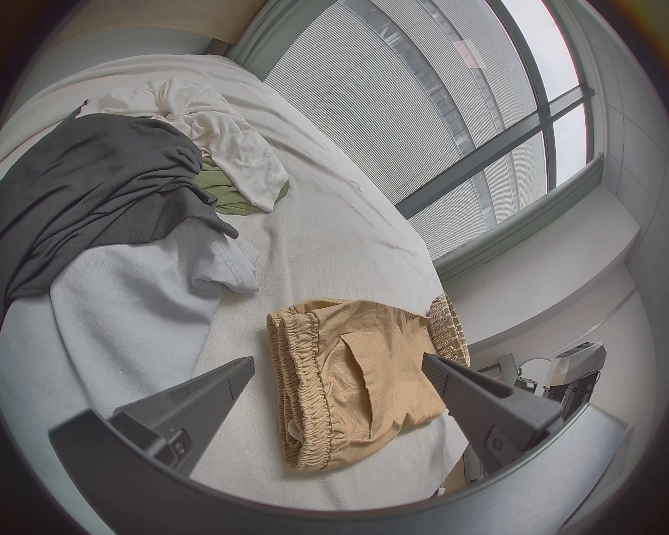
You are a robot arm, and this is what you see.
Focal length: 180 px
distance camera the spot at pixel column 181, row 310 115 mm
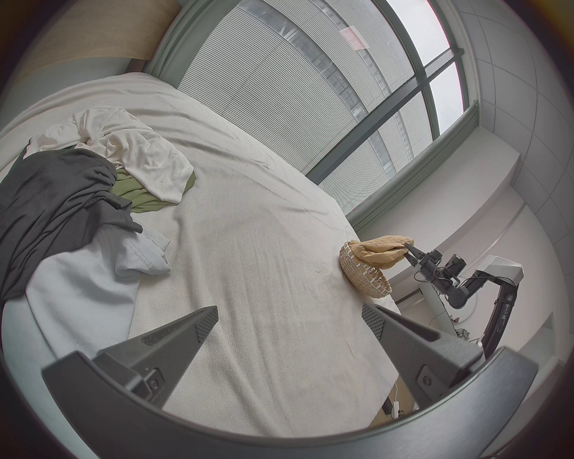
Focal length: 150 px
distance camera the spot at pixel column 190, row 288 188 mm
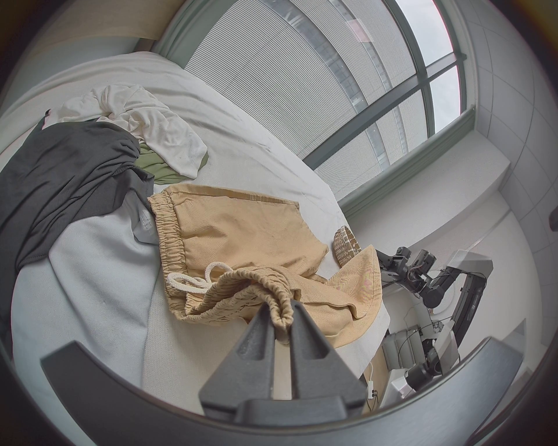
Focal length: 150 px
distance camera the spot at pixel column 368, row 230 1880 mm
